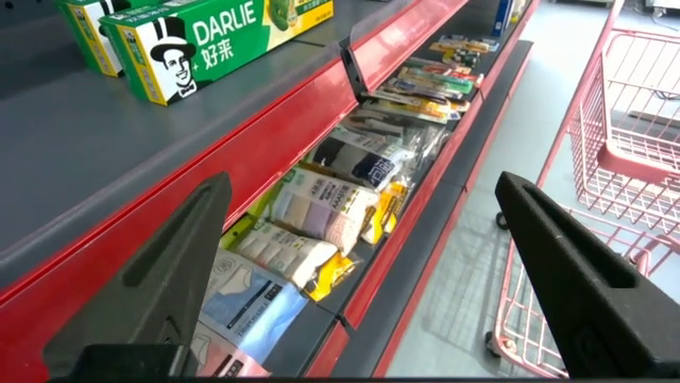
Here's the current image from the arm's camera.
**depth from camera for the red shelf located at <266, 144>**
212 mm

**Which is nearer to us in this shot, pixel <613, 345> or pixel <482, 363>?**
pixel <613, 345>

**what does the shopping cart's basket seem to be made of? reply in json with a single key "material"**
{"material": "metal wire"}

**Where along the depth axis is pixel <548, 51>, counting from the camera?**
2537 mm

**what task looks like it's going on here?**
it looks like the gripper is picking up or stocking packaged items on a store shelf.

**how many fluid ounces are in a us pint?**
16 fluid ounces

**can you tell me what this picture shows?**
a gripper's two dark fingers reach toward red-edged store shelves holding packaged goods and green darlie boxes, with a pinkish shopping cart on the floor to the right.

